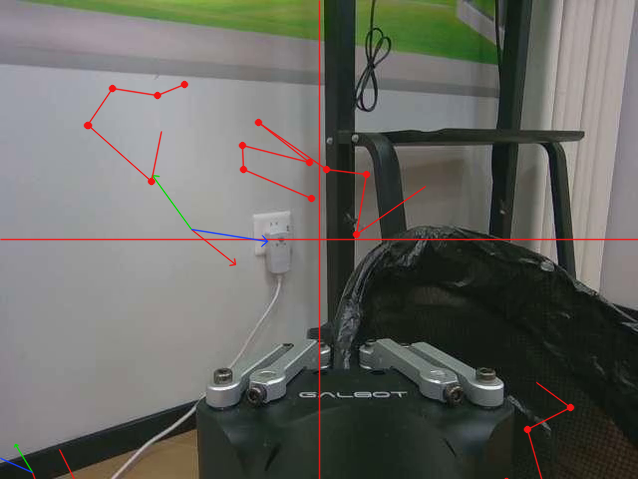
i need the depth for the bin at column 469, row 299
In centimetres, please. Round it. 28 centimetres.
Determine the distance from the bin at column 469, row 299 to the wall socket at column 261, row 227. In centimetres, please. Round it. 57 centimetres.
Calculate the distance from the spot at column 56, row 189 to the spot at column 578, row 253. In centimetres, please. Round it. 132 centimetres.
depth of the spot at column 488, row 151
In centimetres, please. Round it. 108 centimetres.
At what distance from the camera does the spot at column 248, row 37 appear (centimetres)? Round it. 72 centimetres.
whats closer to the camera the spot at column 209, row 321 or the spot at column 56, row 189 The spot at column 56, row 189.
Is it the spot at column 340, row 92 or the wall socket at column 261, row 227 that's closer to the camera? The spot at column 340, row 92.
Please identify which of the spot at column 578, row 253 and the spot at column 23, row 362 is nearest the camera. The spot at column 23, row 362.
